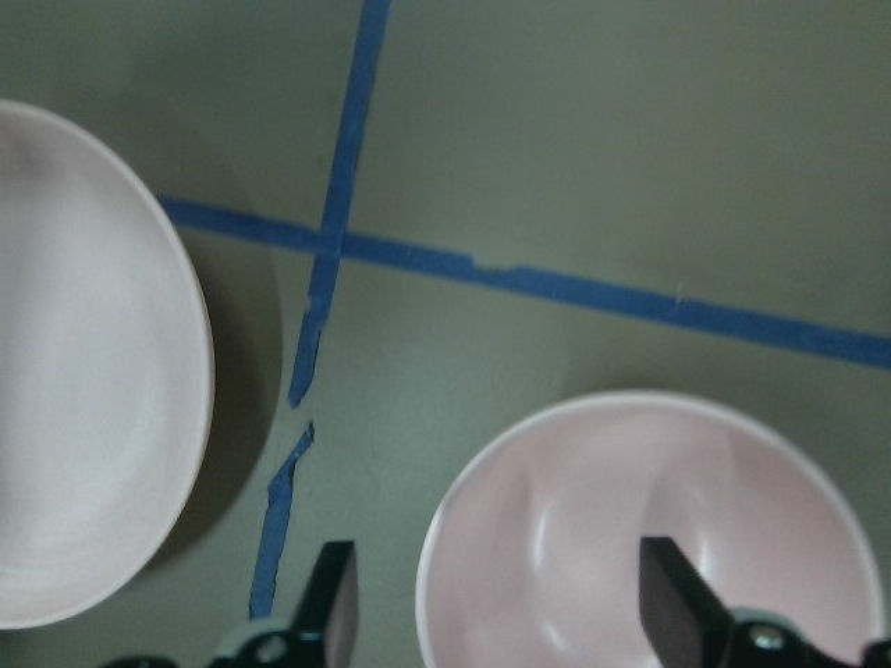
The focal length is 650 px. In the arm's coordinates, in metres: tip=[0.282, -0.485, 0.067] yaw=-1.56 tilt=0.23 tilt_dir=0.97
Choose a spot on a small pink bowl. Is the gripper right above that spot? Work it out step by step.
Small pink bowl: pixel (526, 571)
Spot straight below the gripper: (519, 509)
Gap right in the picture ≈ 0.002 m
Gap up in the picture ≈ -0.022 m
Picture right, in the arm's axes = (cos(yaw), sin(yaw)) = (cos(-1.56), sin(-1.56)) = (0.011, -1.000)
Picture up, in the arm's axes = (-sin(yaw), cos(yaw)) = (1.000, 0.011)
Move = gap right × picture right + gap up × picture up = 0.002 × (0.011, -1.000) + (-0.022) × (1.000, 0.011) = (-0.022, -0.002) m
Goal = tip + move = (0.282, -0.485) + (-0.022, -0.002) = (0.260, -0.487) m
Distance to move = √((-0.022)² + (-0.002)²) = 0.022 m
Lined up (within 0.02 m)? 0.022 ≥ 0.02, so no
